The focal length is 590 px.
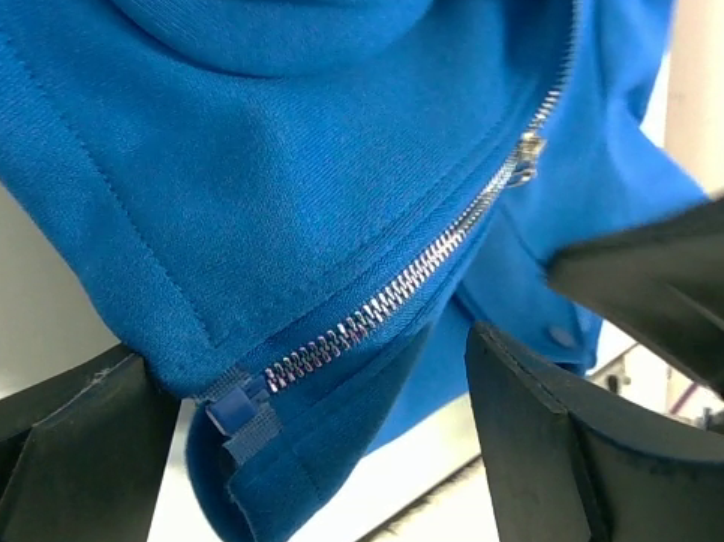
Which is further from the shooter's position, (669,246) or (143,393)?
(669,246)

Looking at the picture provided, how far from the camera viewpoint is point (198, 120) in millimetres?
122

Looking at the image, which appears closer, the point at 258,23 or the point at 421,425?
the point at 258,23

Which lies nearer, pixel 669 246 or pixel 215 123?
pixel 215 123

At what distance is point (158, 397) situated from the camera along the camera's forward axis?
127 mm

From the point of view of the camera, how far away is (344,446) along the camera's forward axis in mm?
136

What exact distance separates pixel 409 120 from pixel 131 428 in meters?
0.097

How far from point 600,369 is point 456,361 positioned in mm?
278

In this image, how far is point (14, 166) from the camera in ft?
0.351

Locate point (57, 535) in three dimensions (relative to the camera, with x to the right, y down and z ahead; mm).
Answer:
(-44, 38, 83)

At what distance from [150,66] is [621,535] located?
0.378 ft

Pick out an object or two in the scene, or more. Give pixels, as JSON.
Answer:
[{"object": "silver zipper slider", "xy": [523, 163]}]

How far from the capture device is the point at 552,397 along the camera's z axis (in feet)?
0.304

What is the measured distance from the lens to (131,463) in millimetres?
111

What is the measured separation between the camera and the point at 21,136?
10.6cm

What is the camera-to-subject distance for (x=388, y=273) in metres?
0.136

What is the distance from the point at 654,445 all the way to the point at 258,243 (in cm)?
8.2

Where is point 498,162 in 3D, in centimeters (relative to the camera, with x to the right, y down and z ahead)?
(3.7, -3.0, 16.2)
